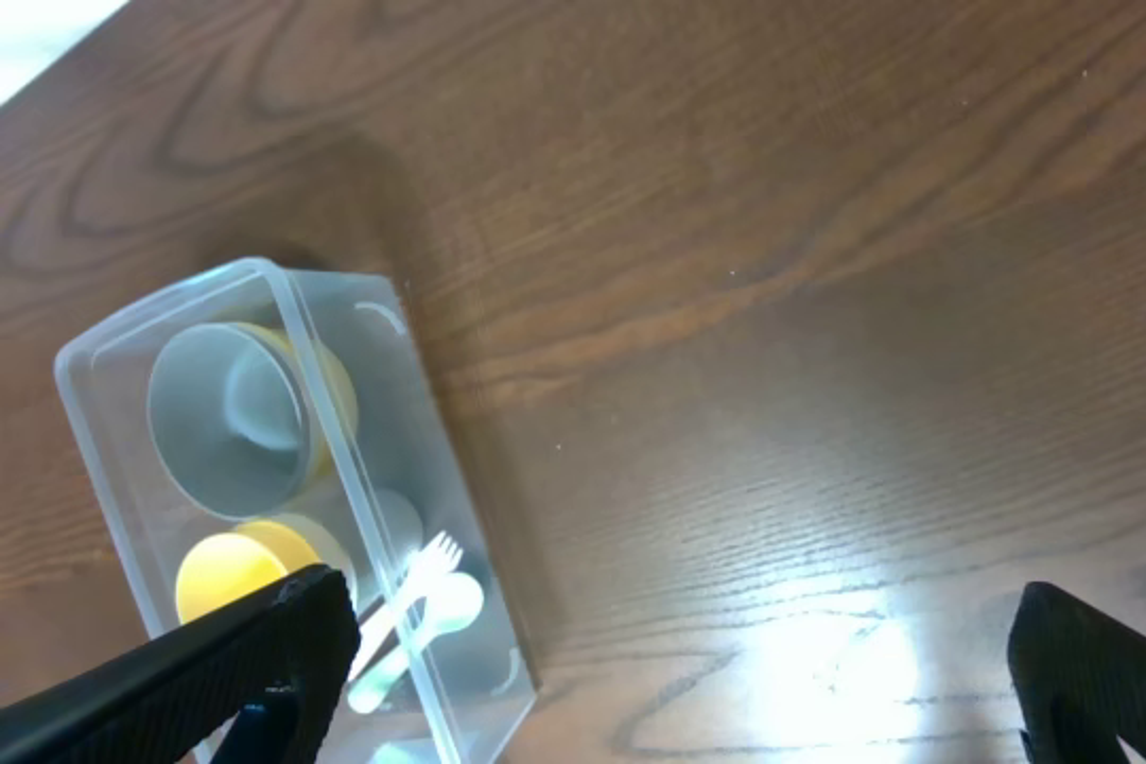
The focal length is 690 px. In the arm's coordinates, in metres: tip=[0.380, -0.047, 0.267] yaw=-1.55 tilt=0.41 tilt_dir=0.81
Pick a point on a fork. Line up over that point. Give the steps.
Fork: pixel (436, 561)
Going straight down, the gripper lands at: (833, 375)
Gap right in the picture: about -0.210 m
Gap up in the picture: about -0.110 m
Picture right, in the arm's axes = (cos(yaw), sin(yaw)) = (cos(-1.55), sin(-1.55)) = (0.021, -1.000)
Picture up, in the arm's axes = (-sin(yaw), cos(yaw)) = (1.000, 0.021)
Move = gap right * picture right + gap up * picture up = -0.210 * (0.021, -1.000) + (-0.110) * (1.000, 0.021) = (-0.114, 0.208) m
New position = tip + move = (0.380, -0.047) + (-0.114, 0.208) = (0.266, 0.161) m
Distance to move = sqrt((-0.114)^2 + 0.208^2) = 0.237 m
Lined up already (within 0.02 m)? 0.237 >= 0.02, so no
